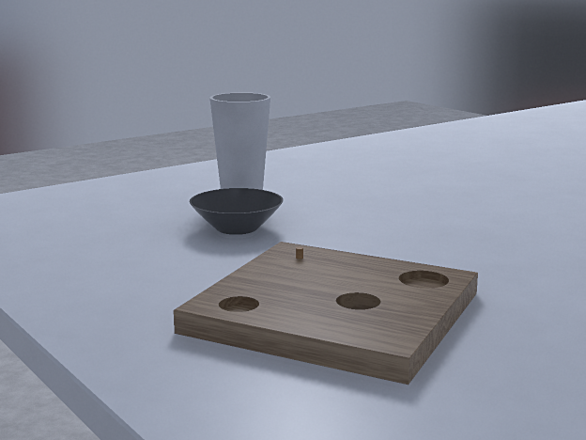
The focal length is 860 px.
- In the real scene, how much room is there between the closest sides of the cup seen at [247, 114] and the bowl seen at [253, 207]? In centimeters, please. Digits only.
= 5.3
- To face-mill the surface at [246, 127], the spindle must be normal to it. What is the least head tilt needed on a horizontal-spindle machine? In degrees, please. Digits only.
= 5
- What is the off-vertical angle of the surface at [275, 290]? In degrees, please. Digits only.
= 90
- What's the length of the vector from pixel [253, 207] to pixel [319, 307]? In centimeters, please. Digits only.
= 28.7
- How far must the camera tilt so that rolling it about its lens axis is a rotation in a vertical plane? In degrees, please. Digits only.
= 17
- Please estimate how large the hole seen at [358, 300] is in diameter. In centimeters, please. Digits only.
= 3.4
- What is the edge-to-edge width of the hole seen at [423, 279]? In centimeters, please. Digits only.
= 4.0
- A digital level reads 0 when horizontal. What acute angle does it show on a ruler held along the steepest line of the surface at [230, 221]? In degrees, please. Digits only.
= 49
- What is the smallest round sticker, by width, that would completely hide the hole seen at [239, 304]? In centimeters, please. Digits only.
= 3.0
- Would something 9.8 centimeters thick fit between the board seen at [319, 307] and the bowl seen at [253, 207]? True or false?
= false
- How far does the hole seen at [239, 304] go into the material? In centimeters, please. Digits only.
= 0.7
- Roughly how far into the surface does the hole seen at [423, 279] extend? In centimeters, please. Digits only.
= 0.7
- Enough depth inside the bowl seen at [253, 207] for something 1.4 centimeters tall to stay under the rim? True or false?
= true
